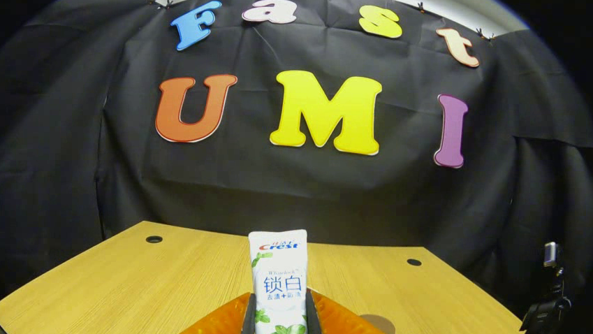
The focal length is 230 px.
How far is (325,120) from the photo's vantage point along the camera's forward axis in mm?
676

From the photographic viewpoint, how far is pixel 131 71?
591 millimetres

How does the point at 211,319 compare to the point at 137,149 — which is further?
the point at 137,149

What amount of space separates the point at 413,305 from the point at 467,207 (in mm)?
524

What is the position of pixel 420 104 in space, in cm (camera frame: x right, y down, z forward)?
(43.4, -26.9, 68.0)

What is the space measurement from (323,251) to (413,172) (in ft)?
1.354

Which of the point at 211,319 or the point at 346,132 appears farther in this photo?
the point at 346,132

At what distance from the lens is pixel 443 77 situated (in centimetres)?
69.8

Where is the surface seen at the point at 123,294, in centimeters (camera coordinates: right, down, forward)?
(-31.4, 24.4, 24.7)

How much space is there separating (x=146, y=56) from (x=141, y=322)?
0.930 m

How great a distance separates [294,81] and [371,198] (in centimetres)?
48.7

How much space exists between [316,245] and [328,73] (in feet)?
2.021

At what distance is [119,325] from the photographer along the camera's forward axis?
16.7cm

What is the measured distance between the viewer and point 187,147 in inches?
25.55

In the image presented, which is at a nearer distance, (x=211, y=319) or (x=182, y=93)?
(x=211, y=319)

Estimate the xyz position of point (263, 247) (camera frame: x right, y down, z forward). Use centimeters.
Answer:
(-2.0, 5.6, 13.0)

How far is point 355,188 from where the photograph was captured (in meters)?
0.681

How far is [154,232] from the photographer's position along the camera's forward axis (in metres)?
0.556

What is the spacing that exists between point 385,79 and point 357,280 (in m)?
0.707

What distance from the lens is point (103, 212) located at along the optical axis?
23.54 inches

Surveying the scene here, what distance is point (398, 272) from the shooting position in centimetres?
46.9
